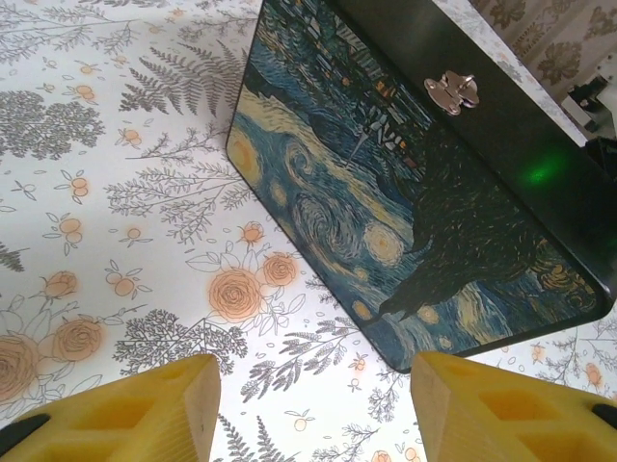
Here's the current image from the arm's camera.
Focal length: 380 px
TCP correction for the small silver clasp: right: 2.7 in, up: 2.1 in
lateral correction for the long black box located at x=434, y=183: right: 2.4 in
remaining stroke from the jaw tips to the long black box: 4.6 in
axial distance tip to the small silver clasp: 5.0 in
